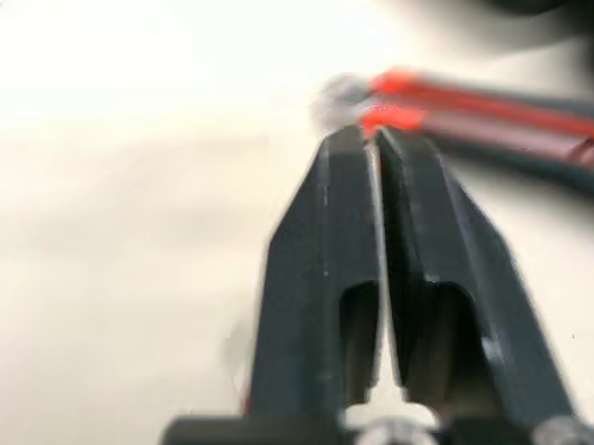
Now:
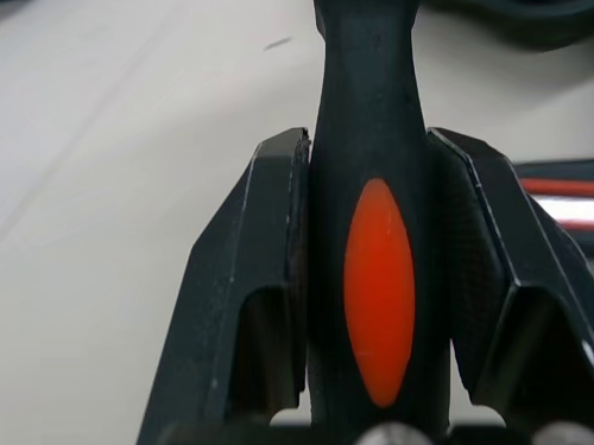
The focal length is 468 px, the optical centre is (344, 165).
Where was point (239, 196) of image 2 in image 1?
on the gripper
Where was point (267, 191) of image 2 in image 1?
on the gripper
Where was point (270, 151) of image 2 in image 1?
on the gripper
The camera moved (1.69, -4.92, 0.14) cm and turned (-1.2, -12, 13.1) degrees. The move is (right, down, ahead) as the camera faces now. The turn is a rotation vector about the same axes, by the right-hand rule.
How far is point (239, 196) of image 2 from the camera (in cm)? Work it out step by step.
Match in image 1: it moves with the camera, so can't triangulate
Depth ≈ 6.7 cm
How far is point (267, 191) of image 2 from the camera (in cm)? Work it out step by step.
Match in image 1: it moves with the camera, so can't triangulate
Depth ≈ 6.7 cm
